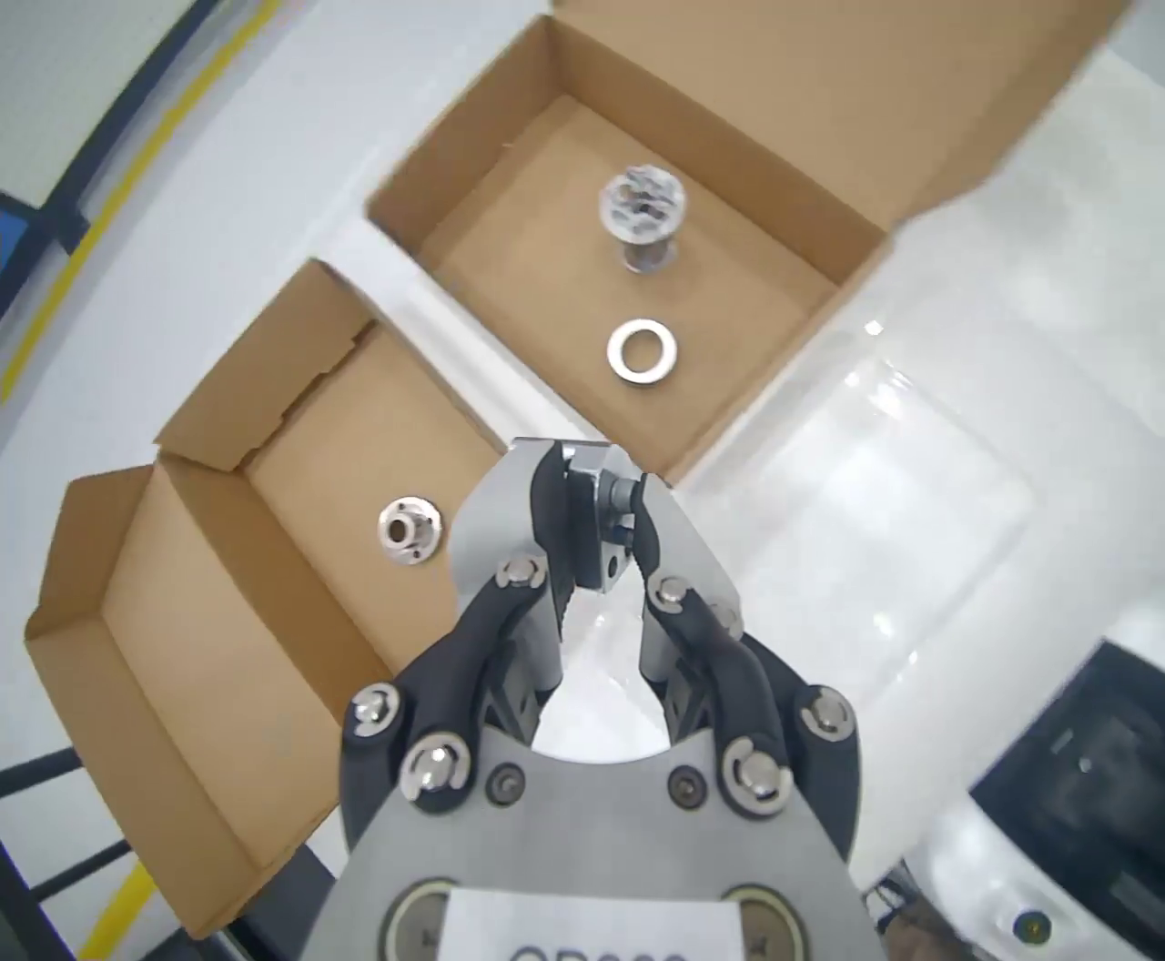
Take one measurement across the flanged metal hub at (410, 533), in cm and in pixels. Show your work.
Physical size ≈ 5.7 cm
Edge pixels: (410, 496), (410, 564)
Size in the image = 564 - 496 = 68 px
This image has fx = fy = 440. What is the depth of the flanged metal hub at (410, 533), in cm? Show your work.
Depth = focal length · physical size / size in the image = 440 · 5.7 / 68 = 36.9 cm
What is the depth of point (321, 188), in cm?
54.6
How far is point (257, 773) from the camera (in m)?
0.332
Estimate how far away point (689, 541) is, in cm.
10.9
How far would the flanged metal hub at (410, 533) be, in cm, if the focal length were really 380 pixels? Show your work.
Depth = focal length · physical size / size in the image = 380 · 5.7 / 68 = 31.9 cm
